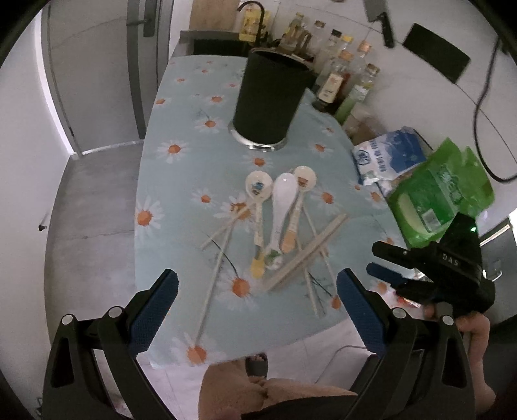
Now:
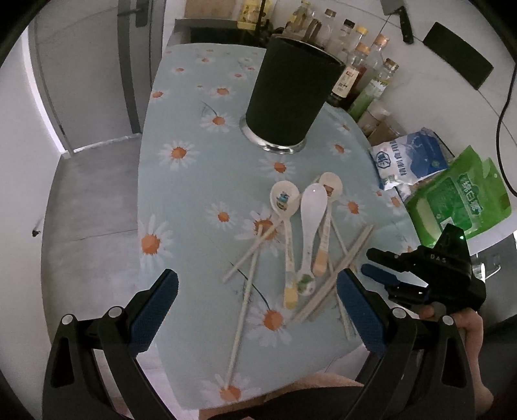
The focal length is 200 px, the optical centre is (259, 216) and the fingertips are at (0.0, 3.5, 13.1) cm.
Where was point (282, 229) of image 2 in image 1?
[254, 210]
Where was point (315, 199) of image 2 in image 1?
[286, 187]
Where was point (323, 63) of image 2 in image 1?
[296, 71]
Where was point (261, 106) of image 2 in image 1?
[245, 110]
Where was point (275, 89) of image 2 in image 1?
[254, 95]
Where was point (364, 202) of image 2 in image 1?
[339, 193]
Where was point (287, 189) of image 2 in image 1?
[262, 178]
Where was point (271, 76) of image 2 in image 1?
[250, 84]
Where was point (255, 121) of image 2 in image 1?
[240, 123]
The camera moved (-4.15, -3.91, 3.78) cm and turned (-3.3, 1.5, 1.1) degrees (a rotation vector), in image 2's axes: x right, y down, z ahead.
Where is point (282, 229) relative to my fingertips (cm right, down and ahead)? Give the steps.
Match in image 1: (254, 210)
Lens distortion: small
Without the rotation = (254, 210) rotated by (3.3, -1.5, -1.1) degrees = (249, 199)
Shift in x = 249 - 282 = -33 px
Pixels from centre = 249 - 259 = -10 px
Depth = (focal length × move right - pixels from centre × move ahead) / shift = (200 × (-4.15) - (-10) × 3.78) / (-33) = (-830 - (-37.8)) / (-33) = -792.2 / (-33) = 24.0 cm
Right of the camera = (x - centre x) × depth / focal length = (282 - 259) × 24.0 / 200 = 2.8 cm
Down from the camera = (y - centre y) × depth / focal length = (229 - 216) × 24.0 / 200 = 1.6 cm
From the fingertips = (right, down, depth) - fingertips = (2.8, 1.6, 24.0) - (0.0, 3.5, 13.1) = (2.8, -1.9, 10.9) cm
Between the fingers? no
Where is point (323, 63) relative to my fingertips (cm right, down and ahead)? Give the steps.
Match in image 1: (296, 71)
Lens distortion: too large to triangulate
Depth by eye ≈ 17.2 cm
Right of the camera ≈ 7.4 cm
Down from the camera ≈ -17.5 cm
From the fingertips = (right, down, depth) - fingertips = (7.4, -17.5, 17.2) - (0.0, 3.5, 13.1) = (7.4, -21.0, 4.1) cm
Between the fingers? no
